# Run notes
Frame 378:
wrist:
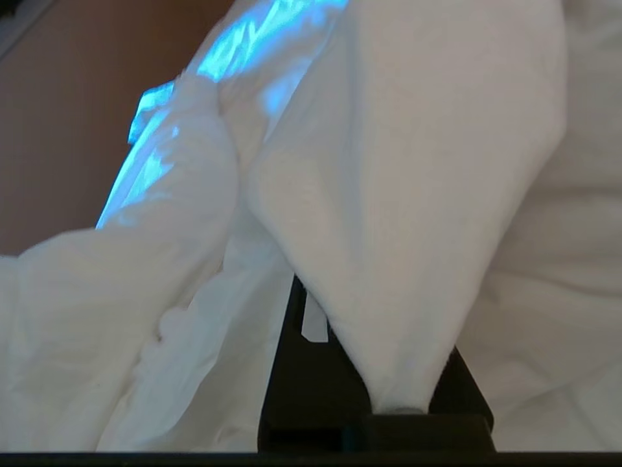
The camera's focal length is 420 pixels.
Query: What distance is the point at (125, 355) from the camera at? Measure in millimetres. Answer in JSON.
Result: {"answer_mm": 535}
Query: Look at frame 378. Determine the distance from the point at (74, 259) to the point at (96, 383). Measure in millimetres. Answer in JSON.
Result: {"answer_mm": 172}
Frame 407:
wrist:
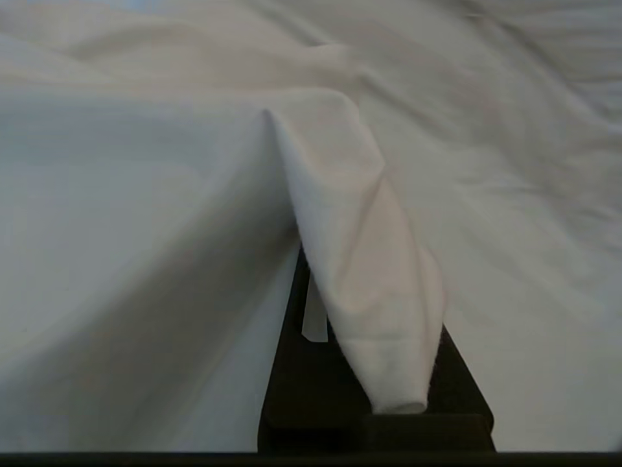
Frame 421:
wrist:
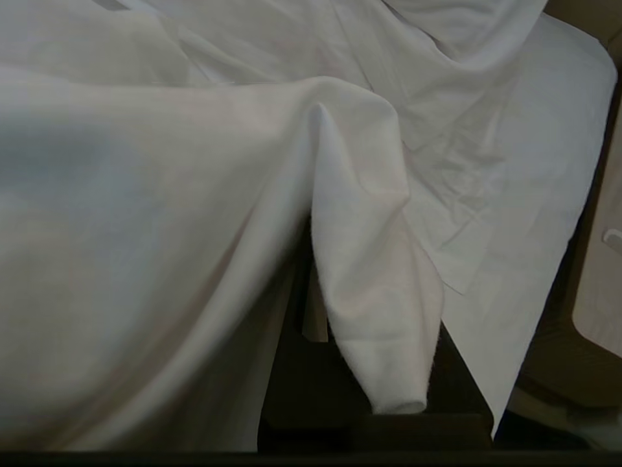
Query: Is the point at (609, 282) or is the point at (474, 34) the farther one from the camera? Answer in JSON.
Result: {"answer": "point at (609, 282)"}
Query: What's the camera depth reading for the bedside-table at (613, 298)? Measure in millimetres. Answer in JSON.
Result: {"answer_mm": 535}
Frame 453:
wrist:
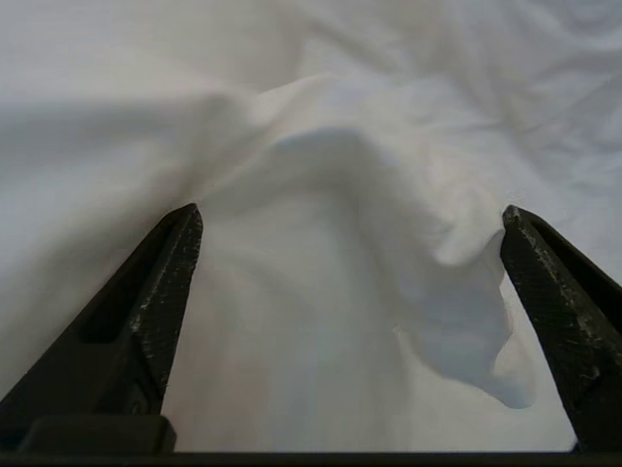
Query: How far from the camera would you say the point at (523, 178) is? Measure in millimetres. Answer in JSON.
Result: {"answer_mm": 403}
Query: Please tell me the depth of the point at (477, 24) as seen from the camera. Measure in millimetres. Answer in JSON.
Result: {"answer_mm": 404}
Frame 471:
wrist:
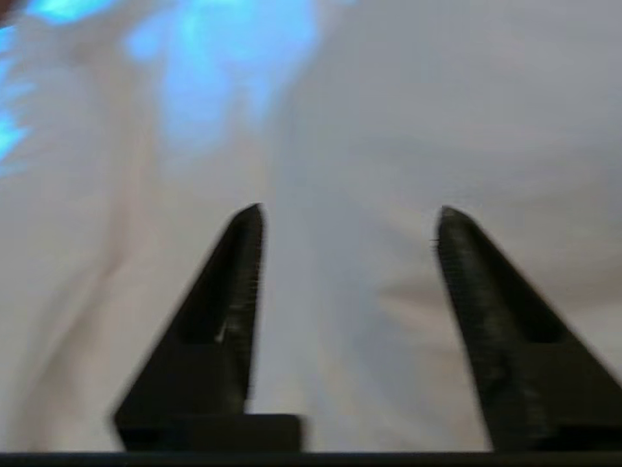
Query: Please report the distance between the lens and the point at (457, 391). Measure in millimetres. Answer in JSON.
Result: {"answer_mm": 231}
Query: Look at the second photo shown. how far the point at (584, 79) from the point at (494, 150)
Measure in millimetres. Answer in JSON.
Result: {"answer_mm": 121}
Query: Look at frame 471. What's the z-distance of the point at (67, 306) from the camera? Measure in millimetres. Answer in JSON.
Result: {"answer_mm": 467}
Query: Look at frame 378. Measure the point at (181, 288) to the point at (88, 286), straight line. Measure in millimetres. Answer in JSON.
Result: {"answer_mm": 115}
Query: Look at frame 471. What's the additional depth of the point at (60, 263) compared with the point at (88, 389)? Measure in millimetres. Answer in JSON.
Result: {"answer_mm": 72}
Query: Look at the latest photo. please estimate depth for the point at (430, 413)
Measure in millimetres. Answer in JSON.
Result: {"answer_mm": 228}
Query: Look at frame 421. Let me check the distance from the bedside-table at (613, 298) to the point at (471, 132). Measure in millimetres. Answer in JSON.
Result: {"answer_mm": 308}
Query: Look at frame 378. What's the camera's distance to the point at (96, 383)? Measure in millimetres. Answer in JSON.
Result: {"answer_mm": 525}
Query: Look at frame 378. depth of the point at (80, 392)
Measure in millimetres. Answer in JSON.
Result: {"answer_mm": 522}
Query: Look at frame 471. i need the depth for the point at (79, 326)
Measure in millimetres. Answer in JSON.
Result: {"answer_mm": 443}
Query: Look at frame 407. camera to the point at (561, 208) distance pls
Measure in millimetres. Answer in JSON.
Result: {"answer_mm": 453}
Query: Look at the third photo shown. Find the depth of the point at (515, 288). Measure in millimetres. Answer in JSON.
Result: {"answer_mm": 426}
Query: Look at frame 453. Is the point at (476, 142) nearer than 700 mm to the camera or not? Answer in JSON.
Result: {"answer": true}
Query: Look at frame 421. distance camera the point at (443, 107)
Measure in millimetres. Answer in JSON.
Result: {"answer_mm": 426}
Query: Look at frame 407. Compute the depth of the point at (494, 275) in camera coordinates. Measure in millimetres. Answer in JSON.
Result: {"answer_mm": 431}
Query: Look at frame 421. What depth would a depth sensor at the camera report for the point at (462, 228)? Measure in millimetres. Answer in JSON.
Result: {"answer_mm": 423}
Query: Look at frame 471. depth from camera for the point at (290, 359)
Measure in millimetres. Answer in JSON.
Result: {"answer_mm": 287}
